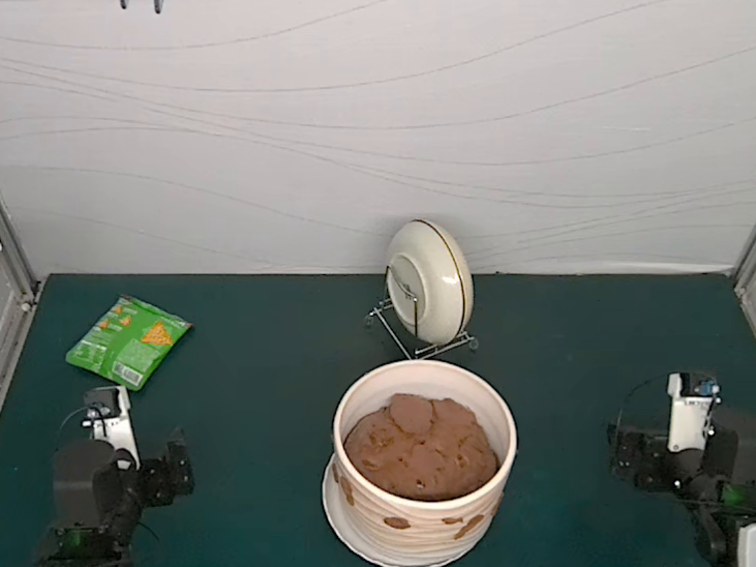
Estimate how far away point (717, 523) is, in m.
0.72
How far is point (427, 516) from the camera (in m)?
0.81
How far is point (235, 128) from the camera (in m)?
1.09
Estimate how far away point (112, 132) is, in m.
1.07
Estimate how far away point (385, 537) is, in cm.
86.5
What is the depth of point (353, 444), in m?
0.91
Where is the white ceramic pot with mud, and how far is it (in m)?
(421, 465), 0.890 m
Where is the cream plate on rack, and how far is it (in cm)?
(429, 288), 101.2 cm
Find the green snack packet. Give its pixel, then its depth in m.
(129, 342), 1.115 m
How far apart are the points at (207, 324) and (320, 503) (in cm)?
36.2
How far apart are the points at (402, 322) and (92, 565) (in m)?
0.58
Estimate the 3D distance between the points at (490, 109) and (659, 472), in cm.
51.7
